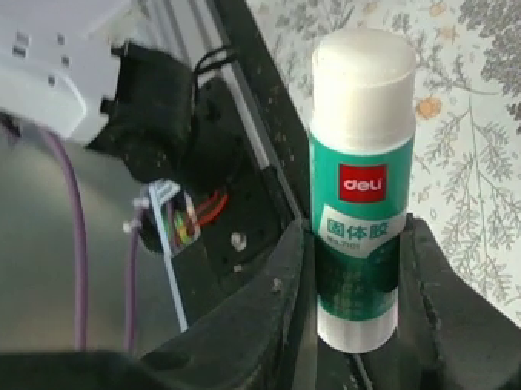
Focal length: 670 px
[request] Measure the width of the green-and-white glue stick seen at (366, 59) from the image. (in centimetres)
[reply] Something like 1.8 cm.
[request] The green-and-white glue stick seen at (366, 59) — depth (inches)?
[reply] Somewhere near 4.3 in.
